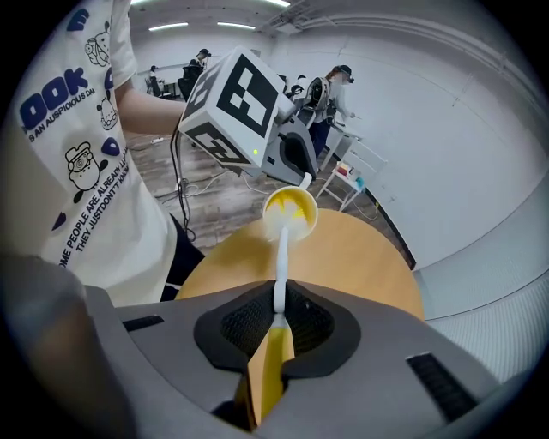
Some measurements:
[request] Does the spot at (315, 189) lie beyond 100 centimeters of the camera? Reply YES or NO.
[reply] YES
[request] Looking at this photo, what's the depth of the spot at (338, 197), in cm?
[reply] about 177.4 centimeters
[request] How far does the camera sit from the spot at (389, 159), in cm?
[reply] about 155.6 centimeters
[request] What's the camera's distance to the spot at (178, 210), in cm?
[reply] about 114.1 centimeters
